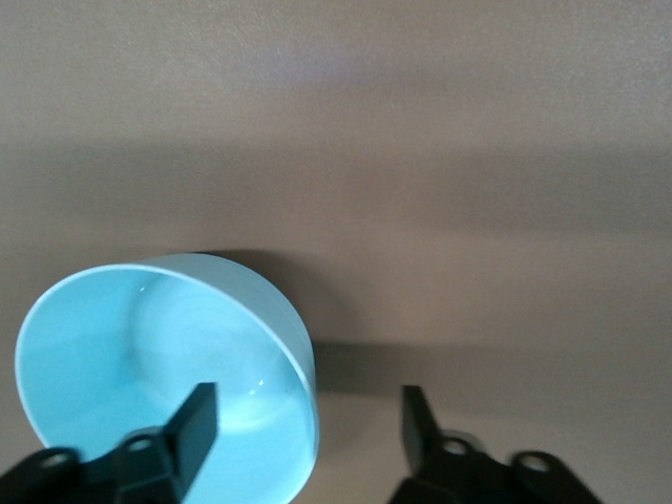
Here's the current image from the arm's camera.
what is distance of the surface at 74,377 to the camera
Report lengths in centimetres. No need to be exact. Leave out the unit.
17
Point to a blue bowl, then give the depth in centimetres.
127,358, 19 centimetres
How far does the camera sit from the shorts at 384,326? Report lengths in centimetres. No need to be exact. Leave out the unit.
not in view
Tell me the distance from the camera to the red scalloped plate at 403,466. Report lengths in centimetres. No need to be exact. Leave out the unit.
no red scalloped plate in this image
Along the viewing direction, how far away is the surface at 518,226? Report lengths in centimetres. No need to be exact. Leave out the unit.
15
